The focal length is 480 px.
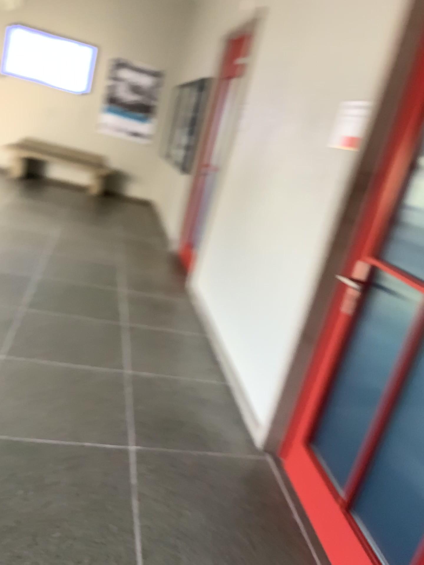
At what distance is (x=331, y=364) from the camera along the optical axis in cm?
212

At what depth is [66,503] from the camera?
177 cm

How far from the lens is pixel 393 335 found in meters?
1.87

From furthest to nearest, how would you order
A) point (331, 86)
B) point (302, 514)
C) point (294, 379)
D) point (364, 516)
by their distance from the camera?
point (331, 86), point (294, 379), point (302, 514), point (364, 516)

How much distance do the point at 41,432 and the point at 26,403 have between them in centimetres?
22

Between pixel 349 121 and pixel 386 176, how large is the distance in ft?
1.43

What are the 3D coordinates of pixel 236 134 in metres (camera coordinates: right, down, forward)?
(0.21, -1.30, 4.23)

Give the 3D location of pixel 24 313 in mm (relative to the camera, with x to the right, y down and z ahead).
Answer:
(-1249, 216, 3154)

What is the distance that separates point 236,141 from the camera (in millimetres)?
4156

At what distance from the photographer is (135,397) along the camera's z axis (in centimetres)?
255

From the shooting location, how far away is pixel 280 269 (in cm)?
268

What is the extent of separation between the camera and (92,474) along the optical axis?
6.37 ft

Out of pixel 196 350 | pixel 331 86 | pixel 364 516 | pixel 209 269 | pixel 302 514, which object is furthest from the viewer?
pixel 209 269

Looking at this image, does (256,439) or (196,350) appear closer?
(256,439)

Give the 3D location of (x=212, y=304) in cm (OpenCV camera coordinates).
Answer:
(-1, 19, 386)

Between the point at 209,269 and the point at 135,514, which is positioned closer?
the point at 135,514

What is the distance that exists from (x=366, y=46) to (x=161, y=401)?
2.03 metres

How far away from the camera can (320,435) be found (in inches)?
103

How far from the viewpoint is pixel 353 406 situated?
2.33 metres

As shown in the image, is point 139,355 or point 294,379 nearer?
point 294,379

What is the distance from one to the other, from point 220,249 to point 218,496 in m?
2.30

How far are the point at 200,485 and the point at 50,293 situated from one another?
81.5 inches

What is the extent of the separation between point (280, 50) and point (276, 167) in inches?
37.4
